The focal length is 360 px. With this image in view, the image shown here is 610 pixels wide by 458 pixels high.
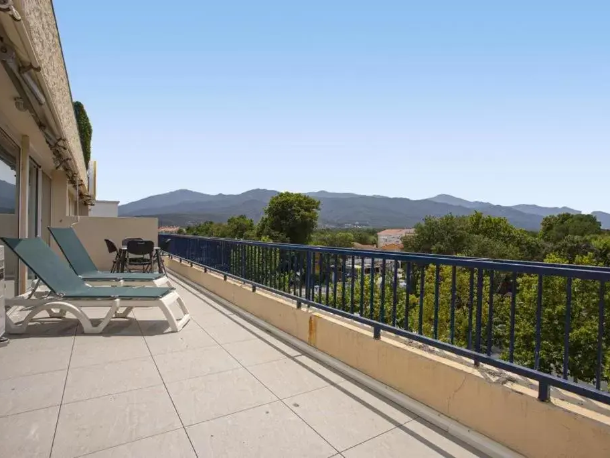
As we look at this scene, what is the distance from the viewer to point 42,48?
129 inches

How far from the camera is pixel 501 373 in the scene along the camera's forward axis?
87.8 inches

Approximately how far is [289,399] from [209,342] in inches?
62.4

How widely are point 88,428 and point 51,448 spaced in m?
0.22

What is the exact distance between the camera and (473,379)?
86.8 inches

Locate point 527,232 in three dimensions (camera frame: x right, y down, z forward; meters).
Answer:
(35.91, 0.55, 58.68)

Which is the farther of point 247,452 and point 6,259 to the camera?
point 6,259

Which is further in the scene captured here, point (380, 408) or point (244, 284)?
point (244, 284)

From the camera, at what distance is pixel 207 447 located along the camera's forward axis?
206cm

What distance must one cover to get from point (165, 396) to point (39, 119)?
4.11 metres

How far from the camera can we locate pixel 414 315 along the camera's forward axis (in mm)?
23122

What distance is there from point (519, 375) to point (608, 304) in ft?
87.3

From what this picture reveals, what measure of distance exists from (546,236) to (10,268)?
72.5 m

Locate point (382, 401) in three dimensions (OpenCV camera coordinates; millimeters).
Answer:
(569, 1263, 2663)

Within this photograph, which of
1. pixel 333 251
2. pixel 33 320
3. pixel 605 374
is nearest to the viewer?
pixel 333 251

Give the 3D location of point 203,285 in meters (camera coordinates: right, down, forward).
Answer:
(-2.12, 1.18, 7.51)

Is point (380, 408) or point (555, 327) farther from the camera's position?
point (555, 327)

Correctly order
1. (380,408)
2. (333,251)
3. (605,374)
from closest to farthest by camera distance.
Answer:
(380,408), (333,251), (605,374)

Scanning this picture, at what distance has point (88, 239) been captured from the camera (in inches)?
394

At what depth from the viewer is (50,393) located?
2.65 metres

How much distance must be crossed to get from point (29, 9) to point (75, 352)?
9.77 feet

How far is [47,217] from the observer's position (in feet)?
29.2

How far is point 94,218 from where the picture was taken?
9927 millimetres
